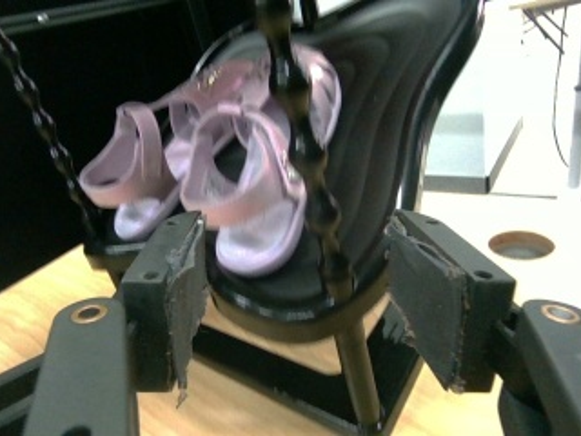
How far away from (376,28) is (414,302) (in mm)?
278

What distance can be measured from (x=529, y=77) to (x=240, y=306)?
2067 mm

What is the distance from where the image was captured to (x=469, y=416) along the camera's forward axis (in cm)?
23.3

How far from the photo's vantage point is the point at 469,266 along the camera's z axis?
0.252 ft

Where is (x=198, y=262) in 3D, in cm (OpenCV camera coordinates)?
(-2.1, 1.0, 8.9)

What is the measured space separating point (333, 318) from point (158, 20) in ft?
4.582

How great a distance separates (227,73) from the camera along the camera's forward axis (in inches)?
11.63

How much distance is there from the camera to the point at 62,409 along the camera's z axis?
0.149 feet

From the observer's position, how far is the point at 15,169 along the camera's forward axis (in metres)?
0.968

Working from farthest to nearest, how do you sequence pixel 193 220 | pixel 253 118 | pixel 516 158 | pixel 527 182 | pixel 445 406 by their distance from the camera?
pixel 516 158 > pixel 527 182 > pixel 445 406 > pixel 253 118 > pixel 193 220

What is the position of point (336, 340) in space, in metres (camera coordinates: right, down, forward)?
(0.023, 0.063, 0.205)

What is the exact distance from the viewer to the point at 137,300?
0.069m

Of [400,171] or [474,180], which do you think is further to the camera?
[474,180]

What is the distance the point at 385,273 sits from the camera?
0.191 meters

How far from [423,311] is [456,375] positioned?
1.5 centimetres

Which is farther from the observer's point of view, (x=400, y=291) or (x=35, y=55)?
(x=35, y=55)

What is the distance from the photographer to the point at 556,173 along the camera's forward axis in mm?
1653
